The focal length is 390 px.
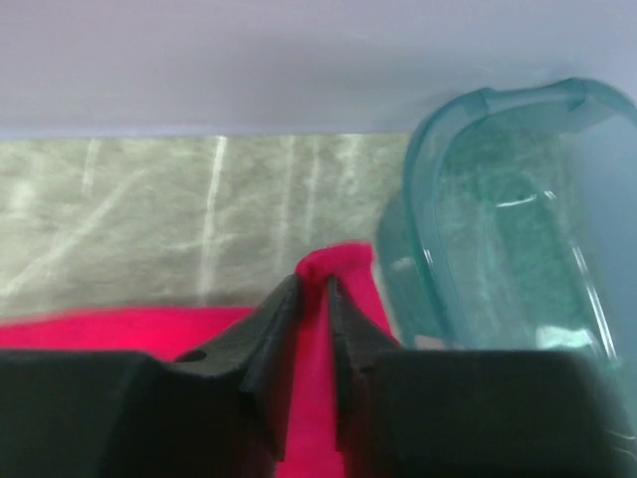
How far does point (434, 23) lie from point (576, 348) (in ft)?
0.95

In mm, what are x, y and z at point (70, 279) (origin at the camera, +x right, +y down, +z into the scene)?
(-128, 21, 193)

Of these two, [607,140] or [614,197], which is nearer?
[607,140]

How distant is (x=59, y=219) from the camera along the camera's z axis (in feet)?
0.65

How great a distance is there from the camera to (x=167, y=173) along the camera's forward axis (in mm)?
223

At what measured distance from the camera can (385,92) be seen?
0.24m

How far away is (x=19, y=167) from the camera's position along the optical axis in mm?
194

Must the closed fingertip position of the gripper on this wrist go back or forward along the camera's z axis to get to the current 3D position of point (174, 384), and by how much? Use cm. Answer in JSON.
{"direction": "back", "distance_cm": 10.9}

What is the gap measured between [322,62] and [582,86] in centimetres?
18.9

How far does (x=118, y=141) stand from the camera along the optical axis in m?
0.22

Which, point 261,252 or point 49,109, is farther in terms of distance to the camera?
point 261,252

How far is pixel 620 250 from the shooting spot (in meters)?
0.34

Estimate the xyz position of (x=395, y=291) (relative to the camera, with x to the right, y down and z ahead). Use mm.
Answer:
(47, 37, 265)

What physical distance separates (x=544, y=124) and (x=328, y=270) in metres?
0.20

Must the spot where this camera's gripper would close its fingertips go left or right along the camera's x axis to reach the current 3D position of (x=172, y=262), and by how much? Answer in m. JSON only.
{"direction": "left", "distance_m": 0.079}

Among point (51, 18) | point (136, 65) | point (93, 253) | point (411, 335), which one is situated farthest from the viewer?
point (411, 335)

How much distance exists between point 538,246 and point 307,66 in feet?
0.83

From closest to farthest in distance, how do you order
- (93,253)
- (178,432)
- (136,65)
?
1. (178,432)
2. (136,65)
3. (93,253)

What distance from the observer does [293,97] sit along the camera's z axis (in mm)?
225

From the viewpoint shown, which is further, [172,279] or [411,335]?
[411,335]

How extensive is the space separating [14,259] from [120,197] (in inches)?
2.20

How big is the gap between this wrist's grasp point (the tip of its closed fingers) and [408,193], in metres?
0.07

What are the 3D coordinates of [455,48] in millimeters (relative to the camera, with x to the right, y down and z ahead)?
(69, -101, 208)

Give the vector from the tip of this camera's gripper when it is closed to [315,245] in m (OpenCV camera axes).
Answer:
(-0.002, -0.013, 0.101)

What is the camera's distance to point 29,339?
0.575ft

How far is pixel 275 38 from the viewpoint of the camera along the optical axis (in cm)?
17.1

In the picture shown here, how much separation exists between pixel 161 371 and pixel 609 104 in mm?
339
